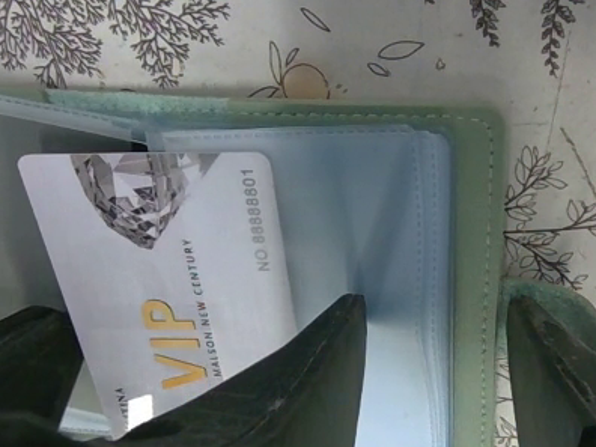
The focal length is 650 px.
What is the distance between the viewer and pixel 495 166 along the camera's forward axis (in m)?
0.13

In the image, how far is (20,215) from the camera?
169 mm

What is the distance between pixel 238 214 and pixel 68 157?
3.7 cm

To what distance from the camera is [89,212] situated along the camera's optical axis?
15.4cm

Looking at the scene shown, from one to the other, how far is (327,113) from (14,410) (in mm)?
98

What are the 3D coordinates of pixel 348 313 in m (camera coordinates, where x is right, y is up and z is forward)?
(0.010, -0.018, 0.129)

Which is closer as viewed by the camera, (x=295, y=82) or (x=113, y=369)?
(x=295, y=82)

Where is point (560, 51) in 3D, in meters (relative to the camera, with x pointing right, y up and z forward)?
(0.050, 0.033, 0.118)

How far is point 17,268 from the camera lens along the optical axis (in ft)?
0.58

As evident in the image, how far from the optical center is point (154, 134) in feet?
0.49

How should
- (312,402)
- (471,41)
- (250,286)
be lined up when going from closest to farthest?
(312,402) < (471,41) < (250,286)

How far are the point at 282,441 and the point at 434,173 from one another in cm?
7.4

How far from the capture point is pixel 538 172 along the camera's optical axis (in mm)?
129

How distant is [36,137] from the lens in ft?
0.53

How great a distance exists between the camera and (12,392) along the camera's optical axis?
6.38 inches

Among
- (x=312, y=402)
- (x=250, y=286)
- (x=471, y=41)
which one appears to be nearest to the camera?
(x=312, y=402)

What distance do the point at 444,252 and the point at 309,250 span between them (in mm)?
31

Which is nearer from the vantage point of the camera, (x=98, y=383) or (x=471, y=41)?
(x=471, y=41)

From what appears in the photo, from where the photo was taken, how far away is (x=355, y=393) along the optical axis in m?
0.13

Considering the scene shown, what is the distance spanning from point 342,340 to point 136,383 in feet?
0.25

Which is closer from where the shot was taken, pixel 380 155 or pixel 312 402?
pixel 312 402

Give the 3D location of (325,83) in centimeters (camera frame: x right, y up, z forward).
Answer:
(0.6, 2.9, 13.7)

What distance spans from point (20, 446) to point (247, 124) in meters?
0.11
